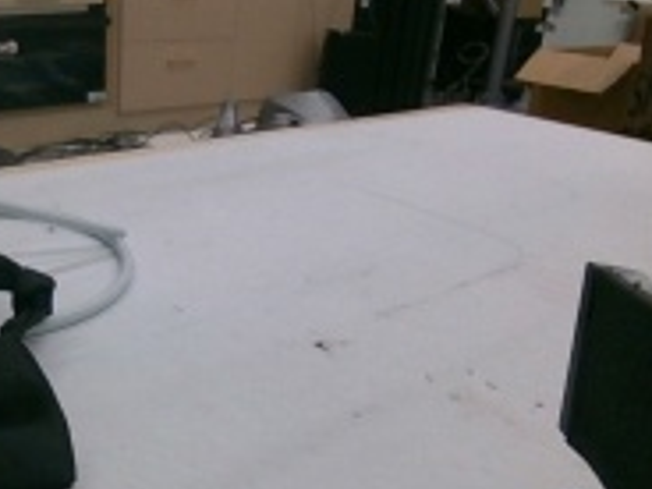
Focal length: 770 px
Q1. For this image, determine the depth of pixel (480, 125). I need it in centimetres.
A1. 69.8 cm

Q2. How far are pixel (412, 33) and pixel (480, 125) from each other? I need it in centimetres.
A2. 93.2 cm

Q3. What is the Euclidean distance between pixel (331, 100) and pixel (575, 178)? I need it in centimetres.
A3. 219.2 cm

Q4. Assess if pixel (597, 15) is at a larger distance from the camera than pixel (331, 100). Answer yes or no.
A4. Yes

Q5. distance from camera to pixel (554, 480)? I need it in centimetres.
A5. 22.9 cm

Q6. Camera-wise, pixel (536, 274) or pixel (575, 178), which is closer?
A6. Pixel (536, 274)

Q7. Let me check the distance from pixel (597, 15) to pixel (536, 274). I need it in centimetres.
A7. 512.1 cm

